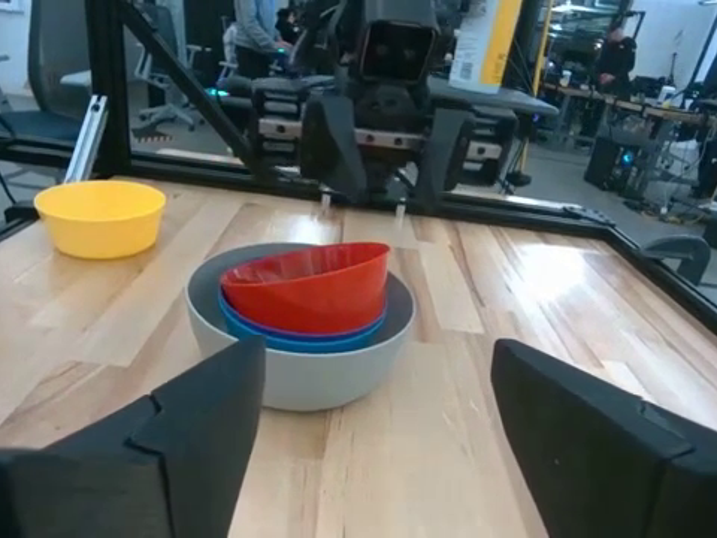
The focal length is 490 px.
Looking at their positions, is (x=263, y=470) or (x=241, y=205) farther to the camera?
(x=241, y=205)

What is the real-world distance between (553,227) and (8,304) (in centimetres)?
67.3

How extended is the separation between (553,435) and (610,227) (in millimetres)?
738

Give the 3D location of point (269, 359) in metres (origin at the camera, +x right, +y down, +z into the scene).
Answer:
(-0.050, 0.051, 0.272)

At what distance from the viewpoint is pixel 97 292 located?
405mm

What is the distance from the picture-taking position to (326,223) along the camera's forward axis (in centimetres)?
62.8

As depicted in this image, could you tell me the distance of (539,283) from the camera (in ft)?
1.814

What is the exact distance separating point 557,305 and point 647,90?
4.490 metres

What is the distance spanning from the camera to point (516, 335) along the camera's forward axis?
44.3 centimetres

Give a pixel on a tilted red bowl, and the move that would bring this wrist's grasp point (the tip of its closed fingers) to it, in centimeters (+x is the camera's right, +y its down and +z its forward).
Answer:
(305, 284), offset (-3.8, -1.0, 17.0)

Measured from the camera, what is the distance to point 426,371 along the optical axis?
37.3 cm

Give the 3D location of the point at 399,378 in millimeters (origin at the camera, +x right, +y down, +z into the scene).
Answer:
(30, 82, 361)

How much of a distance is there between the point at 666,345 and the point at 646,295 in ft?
0.381

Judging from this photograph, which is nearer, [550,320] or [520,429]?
[520,429]

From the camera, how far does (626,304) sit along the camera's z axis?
0.536m

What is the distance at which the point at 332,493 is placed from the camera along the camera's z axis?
0.860 ft

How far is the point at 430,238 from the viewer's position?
0.631m

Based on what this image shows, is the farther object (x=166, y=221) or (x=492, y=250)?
(x=492, y=250)
